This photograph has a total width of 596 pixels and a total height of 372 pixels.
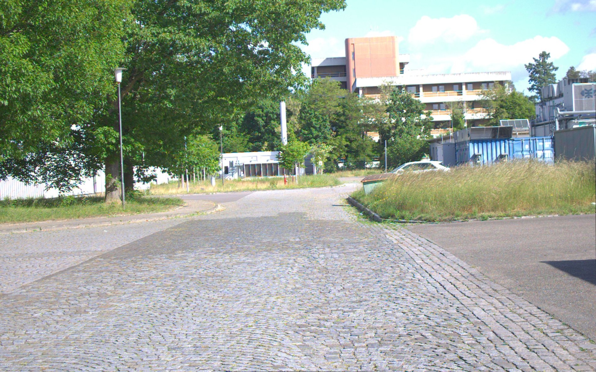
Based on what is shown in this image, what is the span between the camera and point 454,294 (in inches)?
496

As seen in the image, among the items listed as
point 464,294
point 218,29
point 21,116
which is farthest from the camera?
point 218,29

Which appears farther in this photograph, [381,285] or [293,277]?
[293,277]

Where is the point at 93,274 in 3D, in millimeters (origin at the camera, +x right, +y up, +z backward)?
(-3044, -1383, -15997)

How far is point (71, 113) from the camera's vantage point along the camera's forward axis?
31751 millimetres

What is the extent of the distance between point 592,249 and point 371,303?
6.55 m

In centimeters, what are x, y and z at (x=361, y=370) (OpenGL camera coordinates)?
(50, -143, -815)

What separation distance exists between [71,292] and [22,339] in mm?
3661

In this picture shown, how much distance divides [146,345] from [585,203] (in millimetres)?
20357

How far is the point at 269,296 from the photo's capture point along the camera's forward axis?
12675mm

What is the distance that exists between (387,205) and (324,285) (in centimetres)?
2073

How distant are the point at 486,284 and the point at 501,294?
1.09 meters

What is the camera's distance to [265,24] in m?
43.5

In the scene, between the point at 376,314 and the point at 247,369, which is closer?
the point at 247,369

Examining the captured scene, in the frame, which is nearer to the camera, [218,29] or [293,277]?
[293,277]

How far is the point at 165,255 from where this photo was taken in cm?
1915

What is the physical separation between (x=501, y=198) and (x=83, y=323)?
59.6 ft

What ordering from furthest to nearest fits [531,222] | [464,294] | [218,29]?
[218,29]
[531,222]
[464,294]

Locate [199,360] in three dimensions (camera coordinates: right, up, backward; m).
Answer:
(-0.77, -1.41, -8.43)

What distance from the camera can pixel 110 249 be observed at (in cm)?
2150

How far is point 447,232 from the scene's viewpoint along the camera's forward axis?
23.5 metres

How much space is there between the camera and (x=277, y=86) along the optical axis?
147 feet

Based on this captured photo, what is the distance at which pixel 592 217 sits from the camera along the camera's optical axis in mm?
25930
